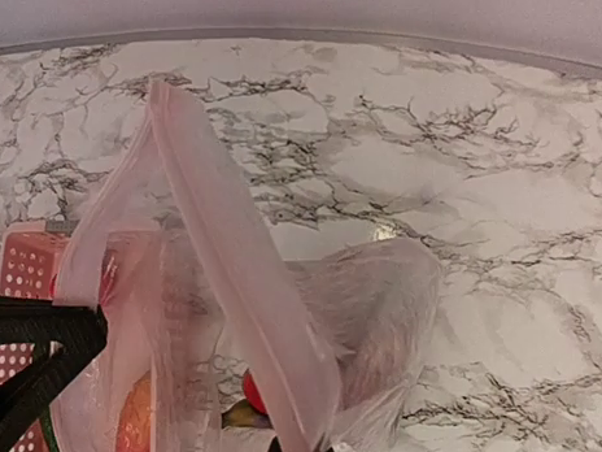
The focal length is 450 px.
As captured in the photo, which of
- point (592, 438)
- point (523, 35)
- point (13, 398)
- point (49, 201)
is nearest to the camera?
point (13, 398)

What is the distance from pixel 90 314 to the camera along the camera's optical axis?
139 millimetres

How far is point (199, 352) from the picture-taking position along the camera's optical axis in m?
0.408

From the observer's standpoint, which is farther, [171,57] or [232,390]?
[171,57]

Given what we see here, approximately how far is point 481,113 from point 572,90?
12.0 centimetres

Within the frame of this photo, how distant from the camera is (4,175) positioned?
0.538 m

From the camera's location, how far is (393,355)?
0.373 m

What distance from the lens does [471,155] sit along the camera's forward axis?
0.428m

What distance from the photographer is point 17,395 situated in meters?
0.128

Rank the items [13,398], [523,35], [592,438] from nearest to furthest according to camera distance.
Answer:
[13,398], [592,438], [523,35]

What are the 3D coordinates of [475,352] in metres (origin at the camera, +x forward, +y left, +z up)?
(0.382, -0.161, -0.116)

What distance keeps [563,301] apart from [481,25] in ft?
1.002

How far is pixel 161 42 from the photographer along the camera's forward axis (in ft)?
1.768

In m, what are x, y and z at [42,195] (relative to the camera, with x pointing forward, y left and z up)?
(0.514, 0.335, 0.040)

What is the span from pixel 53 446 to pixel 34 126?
426 mm

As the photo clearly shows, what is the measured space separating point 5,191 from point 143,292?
0.331m

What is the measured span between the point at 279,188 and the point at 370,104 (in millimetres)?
132

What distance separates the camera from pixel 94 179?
503 mm

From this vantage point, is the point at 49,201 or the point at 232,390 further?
the point at 49,201

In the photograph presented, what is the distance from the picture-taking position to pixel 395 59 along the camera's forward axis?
470mm

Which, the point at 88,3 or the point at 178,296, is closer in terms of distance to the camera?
the point at 178,296

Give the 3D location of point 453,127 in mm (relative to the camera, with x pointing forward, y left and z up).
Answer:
(438, -158, 101)

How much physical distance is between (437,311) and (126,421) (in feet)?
1.033
